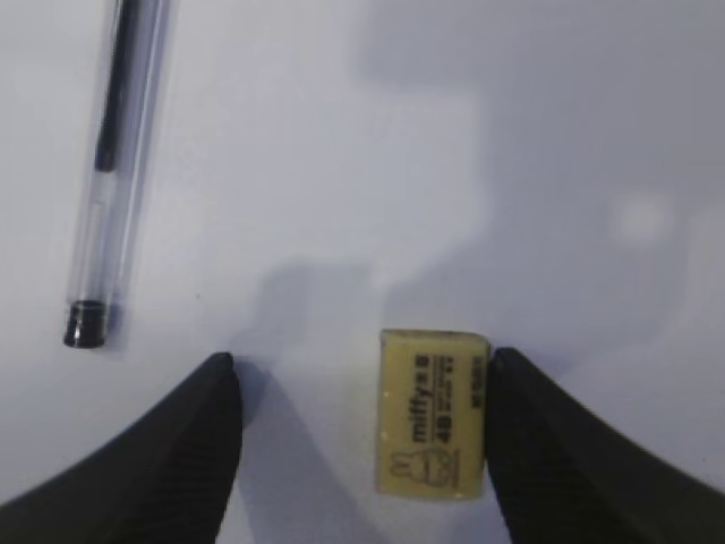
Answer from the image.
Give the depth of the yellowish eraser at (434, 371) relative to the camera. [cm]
approximately 11.3 cm

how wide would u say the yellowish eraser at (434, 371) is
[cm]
approximately 2.1 cm

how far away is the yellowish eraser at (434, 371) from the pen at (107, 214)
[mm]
approximately 80 mm

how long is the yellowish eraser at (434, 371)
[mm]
approximately 33 mm

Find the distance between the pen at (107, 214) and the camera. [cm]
approximately 12.5 cm

